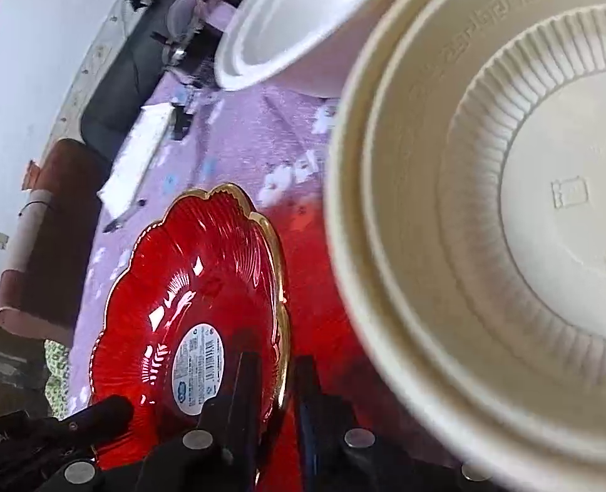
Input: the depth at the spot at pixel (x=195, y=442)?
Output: 7.2 cm
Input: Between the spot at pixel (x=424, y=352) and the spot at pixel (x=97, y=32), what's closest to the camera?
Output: the spot at pixel (x=424, y=352)
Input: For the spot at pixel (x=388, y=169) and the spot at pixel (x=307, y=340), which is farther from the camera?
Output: the spot at pixel (x=307, y=340)
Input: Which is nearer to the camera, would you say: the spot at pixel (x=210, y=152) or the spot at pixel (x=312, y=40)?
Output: the spot at pixel (x=312, y=40)
